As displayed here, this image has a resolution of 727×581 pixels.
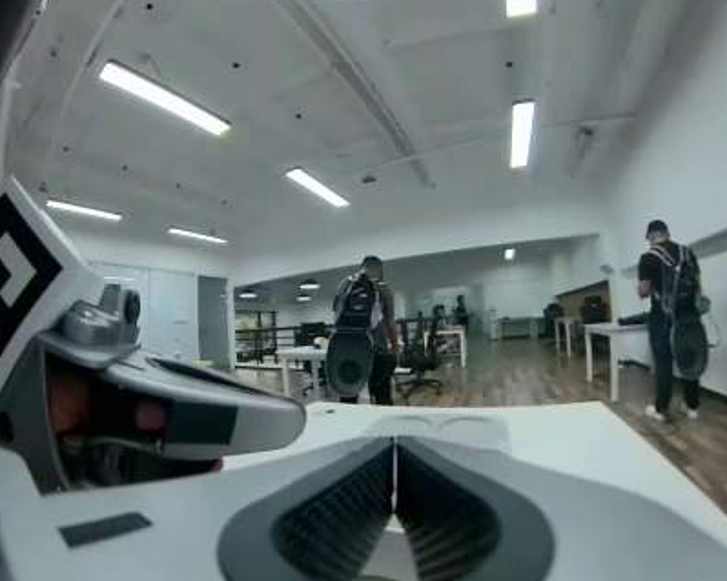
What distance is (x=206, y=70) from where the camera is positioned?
229.6 centimetres

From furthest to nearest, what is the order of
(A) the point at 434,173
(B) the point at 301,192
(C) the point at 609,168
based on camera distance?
(B) the point at 301,192
(A) the point at 434,173
(C) the point at 609,168

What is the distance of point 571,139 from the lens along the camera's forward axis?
277.9 centimetres

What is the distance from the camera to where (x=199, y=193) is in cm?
494.9

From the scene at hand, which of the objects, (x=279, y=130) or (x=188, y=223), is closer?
(x=279, y=130)

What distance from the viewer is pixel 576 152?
2.97 m

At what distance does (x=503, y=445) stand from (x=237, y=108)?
157.52 inches

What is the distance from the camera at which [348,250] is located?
17.041ft

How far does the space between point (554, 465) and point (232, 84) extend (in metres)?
3.83

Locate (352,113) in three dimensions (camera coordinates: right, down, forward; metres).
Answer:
(-0.179, -2.215, 3.139)

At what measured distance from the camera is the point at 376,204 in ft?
16.43

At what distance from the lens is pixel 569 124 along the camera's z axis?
2.33 m

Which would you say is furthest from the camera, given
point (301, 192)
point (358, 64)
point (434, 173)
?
point (301, 192)

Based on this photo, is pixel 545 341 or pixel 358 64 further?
pixel 545 341

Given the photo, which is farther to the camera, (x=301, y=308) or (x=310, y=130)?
(x=301, y=308)

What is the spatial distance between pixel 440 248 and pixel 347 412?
411.3 centimetres

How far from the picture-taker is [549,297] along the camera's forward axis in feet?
15.31

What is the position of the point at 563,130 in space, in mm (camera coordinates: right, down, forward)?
(2459, -2067, 2646)

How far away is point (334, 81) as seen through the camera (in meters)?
2.62

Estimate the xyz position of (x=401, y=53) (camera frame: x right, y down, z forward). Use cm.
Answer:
(30.3, -226.3, 214.5)

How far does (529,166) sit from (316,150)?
3264 millimetres

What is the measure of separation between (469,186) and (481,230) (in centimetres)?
80.7

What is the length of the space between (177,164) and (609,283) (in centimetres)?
707.2
